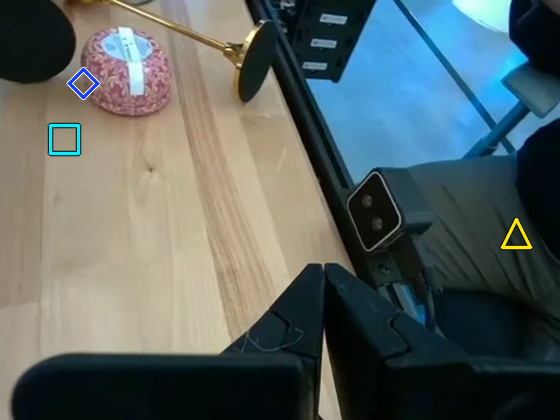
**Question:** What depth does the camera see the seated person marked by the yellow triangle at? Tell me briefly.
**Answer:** It's 60.0 centimetres away.

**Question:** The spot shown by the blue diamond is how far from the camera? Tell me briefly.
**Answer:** Looks like 29.7 centimetres.

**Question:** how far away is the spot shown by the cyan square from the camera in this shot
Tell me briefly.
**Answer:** The spot shown by the cyan square sits about 26.3 centimetres away.

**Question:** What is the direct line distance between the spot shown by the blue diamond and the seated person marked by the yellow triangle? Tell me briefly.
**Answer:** Around 63.1 centimetres.

